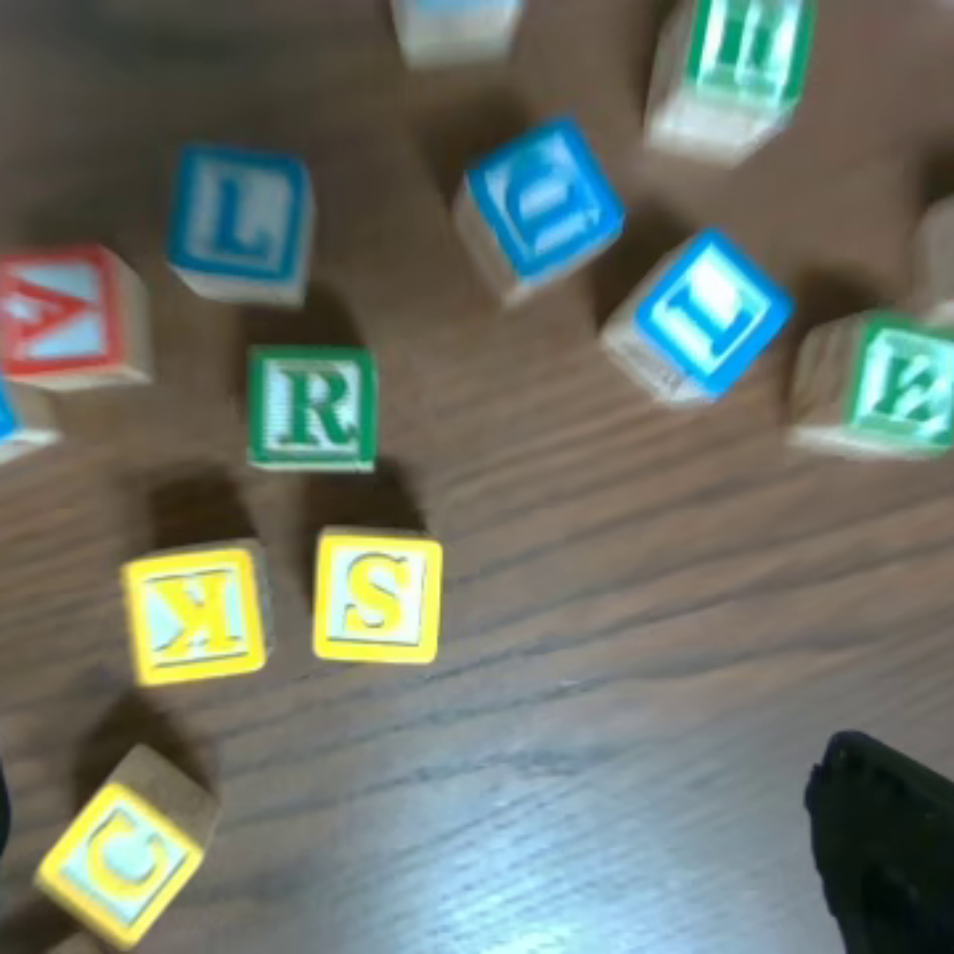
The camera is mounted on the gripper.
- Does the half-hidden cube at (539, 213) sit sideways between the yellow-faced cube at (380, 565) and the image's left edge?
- no
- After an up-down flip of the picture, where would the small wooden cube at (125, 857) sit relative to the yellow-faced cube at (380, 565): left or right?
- left
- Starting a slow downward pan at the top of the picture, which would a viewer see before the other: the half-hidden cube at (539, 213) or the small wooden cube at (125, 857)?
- the half-hidden cube
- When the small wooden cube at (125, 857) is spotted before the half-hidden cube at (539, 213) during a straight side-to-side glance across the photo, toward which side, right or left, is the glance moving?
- right
